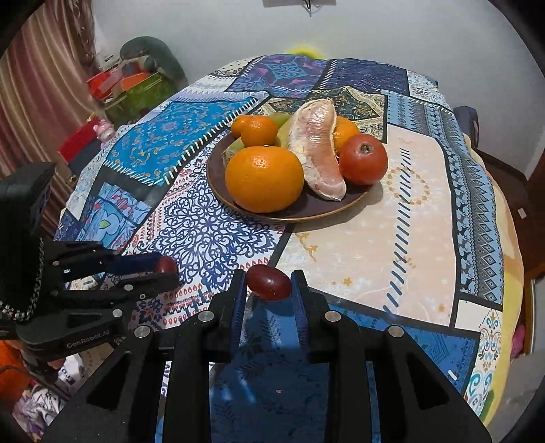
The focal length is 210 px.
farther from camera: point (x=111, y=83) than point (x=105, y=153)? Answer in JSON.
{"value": true}
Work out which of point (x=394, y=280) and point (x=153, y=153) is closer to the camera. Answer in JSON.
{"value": "point (x=394, y=280)"}
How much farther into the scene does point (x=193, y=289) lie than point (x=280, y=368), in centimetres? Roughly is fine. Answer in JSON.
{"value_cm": 5}
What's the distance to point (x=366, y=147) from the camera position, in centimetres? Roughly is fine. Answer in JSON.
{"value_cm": 16}
